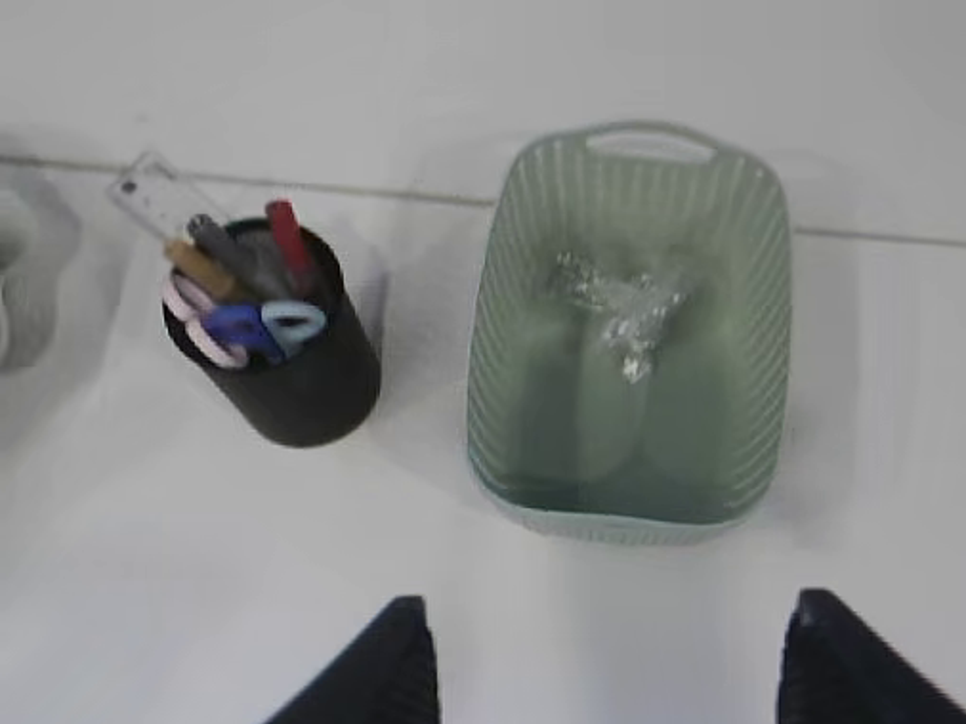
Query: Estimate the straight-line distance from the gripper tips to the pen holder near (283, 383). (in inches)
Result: 13.9 inches
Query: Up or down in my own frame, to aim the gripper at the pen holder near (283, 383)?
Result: down
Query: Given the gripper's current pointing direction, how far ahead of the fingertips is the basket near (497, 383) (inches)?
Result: 13.9 inches
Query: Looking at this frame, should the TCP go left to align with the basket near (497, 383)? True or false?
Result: true
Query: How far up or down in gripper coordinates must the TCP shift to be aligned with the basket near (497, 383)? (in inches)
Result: down: 4.3 inches
